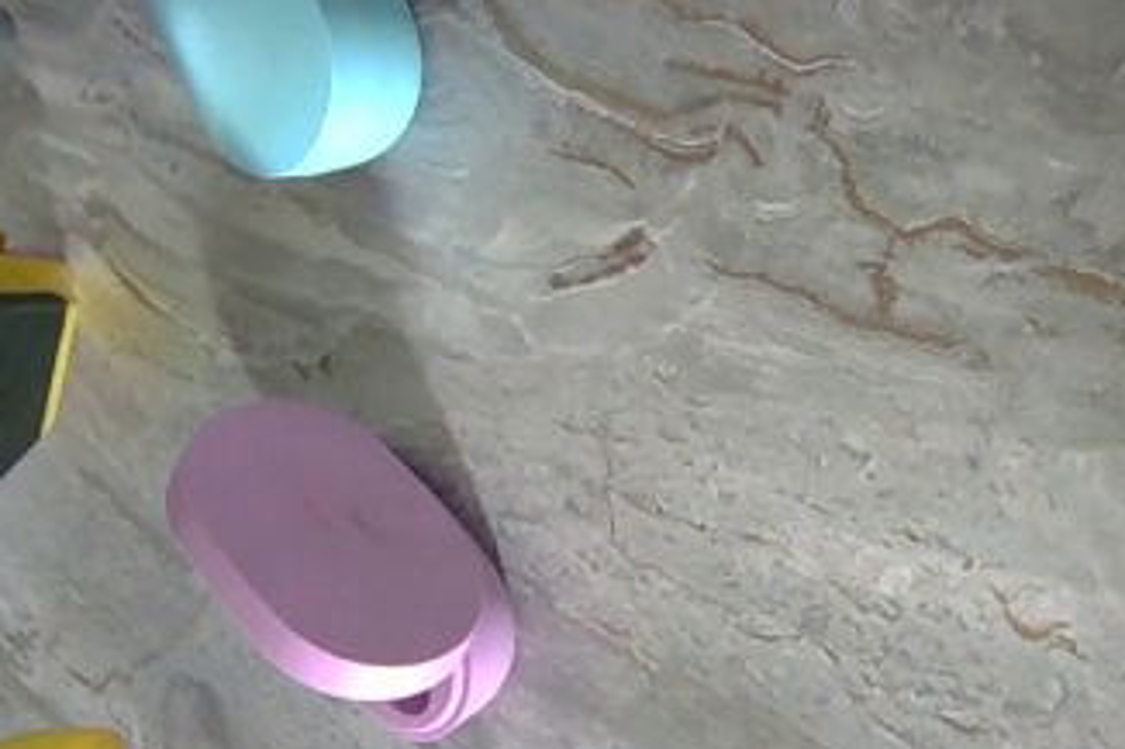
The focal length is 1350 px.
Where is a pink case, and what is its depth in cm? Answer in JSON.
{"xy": [333, 571], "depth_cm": 21.5}
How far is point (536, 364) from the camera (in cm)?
23.7
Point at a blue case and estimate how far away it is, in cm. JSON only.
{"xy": [281, 15], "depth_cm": 22.0}
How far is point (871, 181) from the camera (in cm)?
19.3
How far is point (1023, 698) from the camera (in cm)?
19.5
